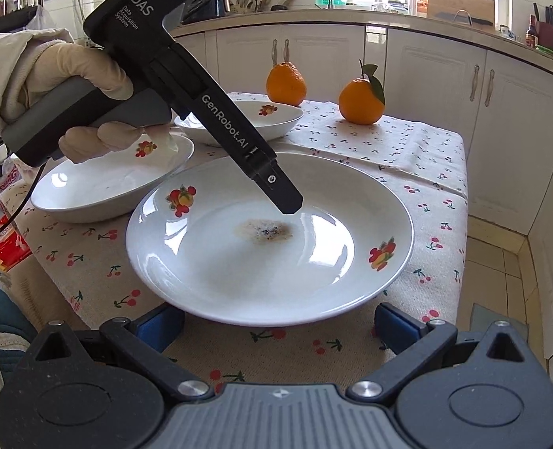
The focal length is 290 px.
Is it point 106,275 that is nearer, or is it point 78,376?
point 78,376

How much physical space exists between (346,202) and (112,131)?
6.81 inches

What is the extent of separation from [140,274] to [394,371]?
11.6 cm

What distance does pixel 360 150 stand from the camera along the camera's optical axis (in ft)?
1.221

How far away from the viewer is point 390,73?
3.134 feet

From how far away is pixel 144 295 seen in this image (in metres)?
0.167

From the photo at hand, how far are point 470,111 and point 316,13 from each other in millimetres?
695

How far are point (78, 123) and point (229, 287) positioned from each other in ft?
0.459

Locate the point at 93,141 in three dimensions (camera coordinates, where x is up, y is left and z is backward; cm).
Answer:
(5.2, 11.3, -15.2)

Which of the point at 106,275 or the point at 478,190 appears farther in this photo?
the point at 478,190

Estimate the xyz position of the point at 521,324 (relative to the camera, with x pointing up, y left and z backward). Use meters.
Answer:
(-0.324, -0.819, -0.687)

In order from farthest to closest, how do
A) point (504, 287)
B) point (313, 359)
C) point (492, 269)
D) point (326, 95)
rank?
point (326, 95) > point (492, 269) > point (504, 287) > point (313, 359)

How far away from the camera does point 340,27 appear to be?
37.42 inches

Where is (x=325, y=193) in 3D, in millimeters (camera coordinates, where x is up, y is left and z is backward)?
(25, -39, -236)

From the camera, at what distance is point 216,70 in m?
1.359

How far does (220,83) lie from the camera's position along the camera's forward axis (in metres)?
1.392

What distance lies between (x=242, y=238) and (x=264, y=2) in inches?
72.40

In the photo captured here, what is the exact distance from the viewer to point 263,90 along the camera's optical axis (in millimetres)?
1290

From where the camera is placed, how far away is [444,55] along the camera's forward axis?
80.0cm

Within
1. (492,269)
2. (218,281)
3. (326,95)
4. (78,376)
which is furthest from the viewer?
(326,95)

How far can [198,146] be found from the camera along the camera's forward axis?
0.381 m

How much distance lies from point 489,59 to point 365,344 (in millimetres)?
1105

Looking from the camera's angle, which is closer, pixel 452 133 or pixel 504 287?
pixel 452 133
